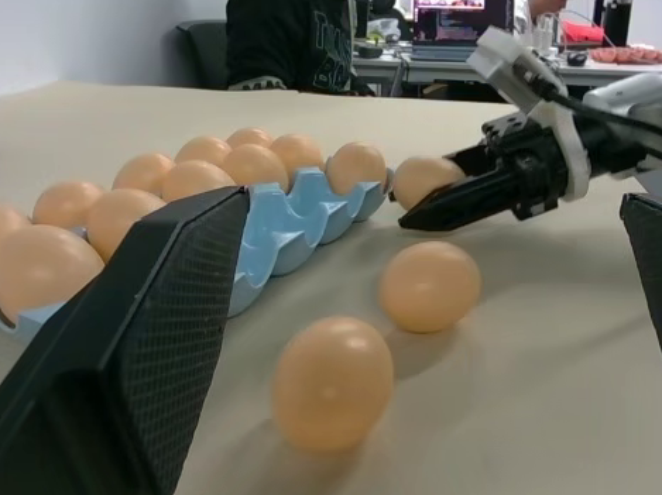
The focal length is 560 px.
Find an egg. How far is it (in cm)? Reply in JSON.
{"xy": [332, 385], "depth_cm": 17.4}
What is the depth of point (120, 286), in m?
0.065
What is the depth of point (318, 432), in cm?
17.3
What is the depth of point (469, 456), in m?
0.176
